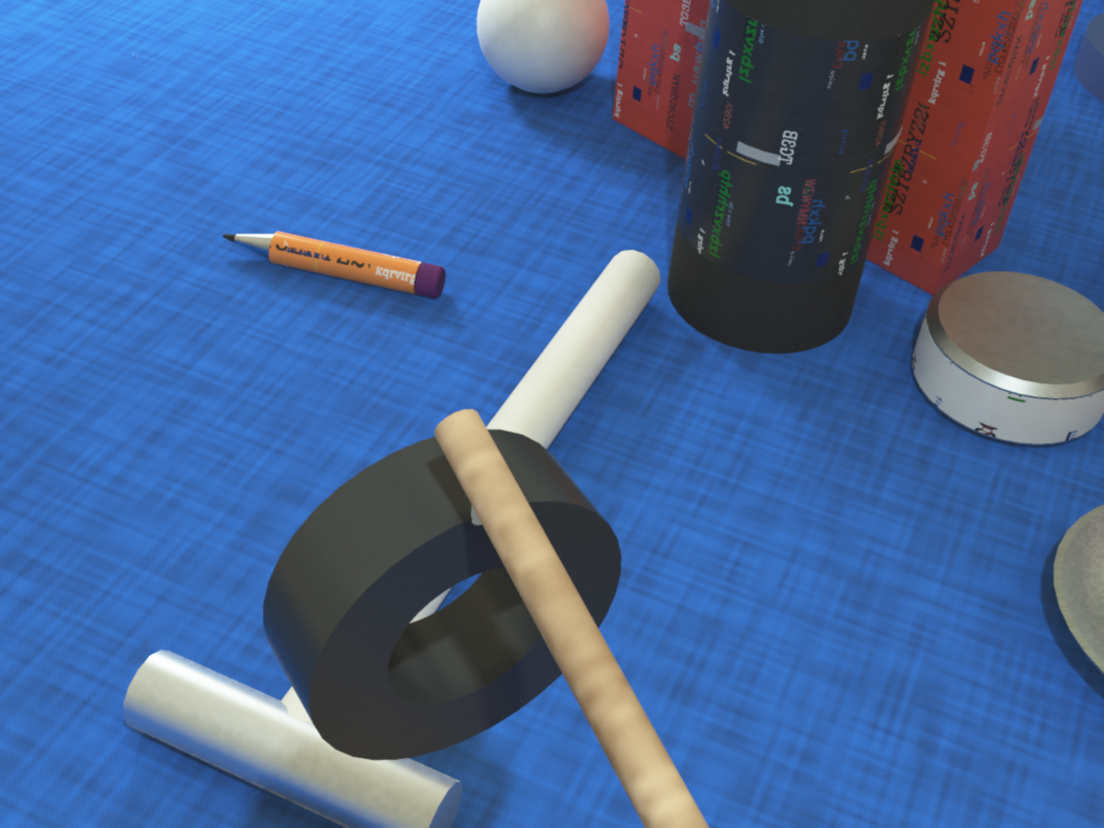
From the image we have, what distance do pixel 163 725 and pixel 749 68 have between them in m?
0.326

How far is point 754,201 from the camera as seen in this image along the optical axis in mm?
586

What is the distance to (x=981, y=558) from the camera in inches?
21.72

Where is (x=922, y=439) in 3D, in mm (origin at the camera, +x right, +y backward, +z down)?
(158, -601, 11)

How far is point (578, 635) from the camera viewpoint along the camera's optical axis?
0.195 meters

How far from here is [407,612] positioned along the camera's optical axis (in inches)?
8.83

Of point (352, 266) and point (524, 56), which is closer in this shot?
point (352, 266)

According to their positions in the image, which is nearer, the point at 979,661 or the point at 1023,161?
the point at 979,661

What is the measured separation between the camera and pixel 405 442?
22.79 inches

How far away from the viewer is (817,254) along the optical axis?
1.970 ft

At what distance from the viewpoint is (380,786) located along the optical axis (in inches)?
16.96

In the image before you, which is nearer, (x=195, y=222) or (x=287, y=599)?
(x=287, y=599)

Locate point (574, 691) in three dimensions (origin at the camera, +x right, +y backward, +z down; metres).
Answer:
(0.003, -0.194, 0.038)

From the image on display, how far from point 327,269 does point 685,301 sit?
16.6 centimetres

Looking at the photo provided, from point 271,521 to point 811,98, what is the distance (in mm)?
266

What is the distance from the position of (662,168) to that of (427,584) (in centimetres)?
55.0

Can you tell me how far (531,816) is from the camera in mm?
456
